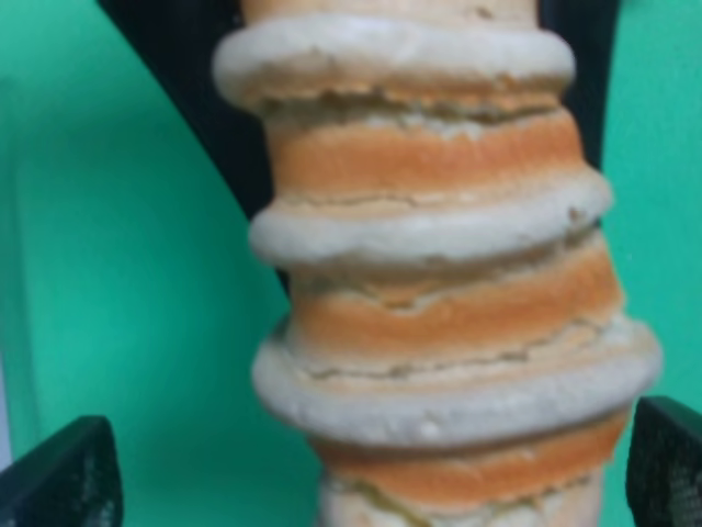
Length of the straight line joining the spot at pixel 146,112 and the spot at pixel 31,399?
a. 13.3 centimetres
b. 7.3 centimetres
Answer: a
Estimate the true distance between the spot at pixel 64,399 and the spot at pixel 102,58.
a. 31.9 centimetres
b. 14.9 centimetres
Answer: b
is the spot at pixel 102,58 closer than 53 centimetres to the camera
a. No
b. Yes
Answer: b
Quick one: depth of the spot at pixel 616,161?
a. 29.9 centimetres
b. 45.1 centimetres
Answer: a
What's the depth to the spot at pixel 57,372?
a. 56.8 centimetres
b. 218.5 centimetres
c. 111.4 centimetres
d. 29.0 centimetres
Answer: d
